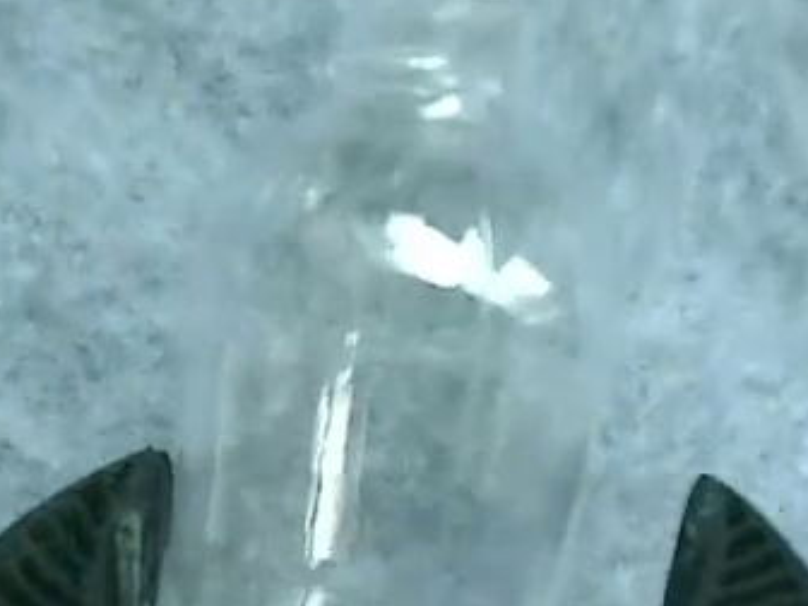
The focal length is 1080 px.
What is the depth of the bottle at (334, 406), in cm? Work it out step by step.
Physical span ≈ 4.9 cm
Edges: (194, 389), (587, 439)
Span in pixels = √((587 − 194)² + (439 − 389)²) = 396 px
Distance = focal length × physical span ÷ span in pixels = 1080 × 4.9 ÷ 396 = 13.4 cm
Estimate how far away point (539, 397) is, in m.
0.132
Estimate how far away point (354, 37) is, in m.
0.117
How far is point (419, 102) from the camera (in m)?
0.119
